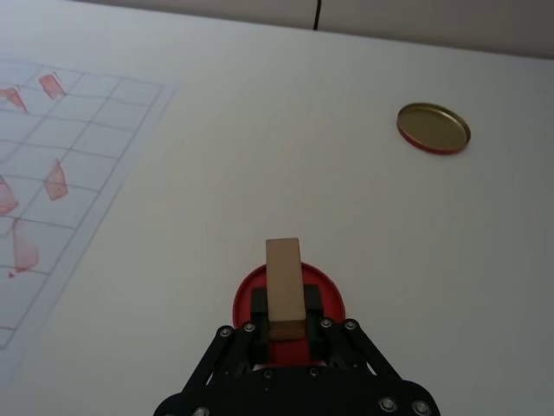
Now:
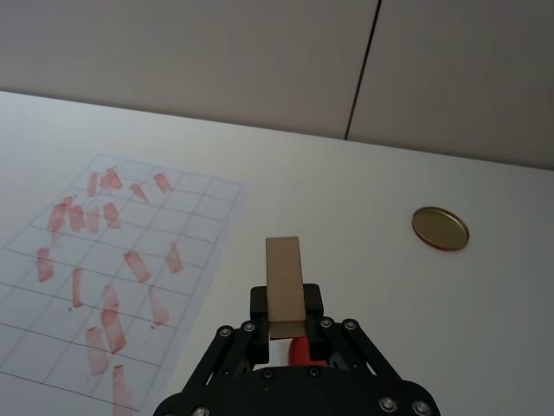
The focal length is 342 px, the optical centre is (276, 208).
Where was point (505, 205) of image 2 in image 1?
[516, 100]
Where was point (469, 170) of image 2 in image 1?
[468, 61]
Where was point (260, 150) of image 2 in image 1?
[194, 44]
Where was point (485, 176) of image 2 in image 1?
[488, 67]
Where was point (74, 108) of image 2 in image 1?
out of view
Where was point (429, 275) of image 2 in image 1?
[418, 186]
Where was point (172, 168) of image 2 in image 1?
[68, 68]
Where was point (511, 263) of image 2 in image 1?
[525, 168]
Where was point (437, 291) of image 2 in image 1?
[429, 206]
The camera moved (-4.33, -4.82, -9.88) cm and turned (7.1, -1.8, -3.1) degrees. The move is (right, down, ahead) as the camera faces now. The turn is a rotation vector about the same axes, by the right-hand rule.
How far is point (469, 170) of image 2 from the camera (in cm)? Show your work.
Same point in image 1: (468, 61)
Lens distortion: small
Corrected for the turn = (468, 61) rotated by (-7.1, 1.8, 3.1) degrees = (480, 117)
Disparity in y = 117 − 170 = -53 px
Pixels from centre = 117 − 208 = -91 px
Depth = (focal length × move down − pixels from centre × move ahead) / disparity = (342 × (-4.82) − (-91) × (-9.88)) / (-53) = (-1648.44 − 899.08) / (-53) = -2547.52 / (-53) = 48.1 cm
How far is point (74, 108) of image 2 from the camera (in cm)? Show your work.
Same point in image 1: out of view, so can't triangulate
Estimated depth ≈ 50.0 cm
